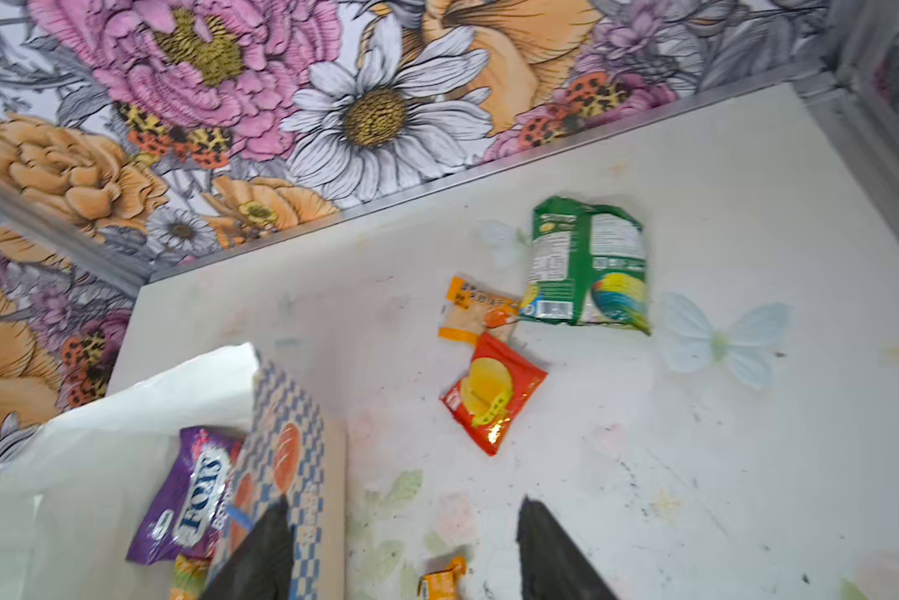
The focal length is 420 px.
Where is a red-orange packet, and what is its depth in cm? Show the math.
Position in the image: (488, 396)
Edges: (465, 429), (515, 352)
Size in pixels = √((515 - 465)² + (429 - 352)²) = 92 px
Physical size ≈ 9.7 cm
Depth = focal length · physical size / size in pixels = 420 · 9.7 / 92 = 44.3 cm
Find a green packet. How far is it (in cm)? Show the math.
Position in the image: (589, 252)
Edges: (584, 324), (598, 205)
Size in pixels = √((598 - 584)² + (324 - 205)²) = 120 px
Physical size ≈ 13.8 cm
Depth = focal length · physical size / size in pixels = 420 · 13.8 / 120 = 48.3 cm
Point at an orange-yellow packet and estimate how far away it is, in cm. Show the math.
Position in the image: (480, 310)
Edges: (446, 306), (515, 322)
Size in pixels = √((515 - 446)² + (322 - 306)²) = 71 px
Physical size ≈ 8.7 cm
Depth = focal length · physical size / size in pixels = 420 · 8.7 / 71 = 51.5 cm
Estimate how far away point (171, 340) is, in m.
0.763
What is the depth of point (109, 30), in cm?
49.7
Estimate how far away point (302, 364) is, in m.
0.617
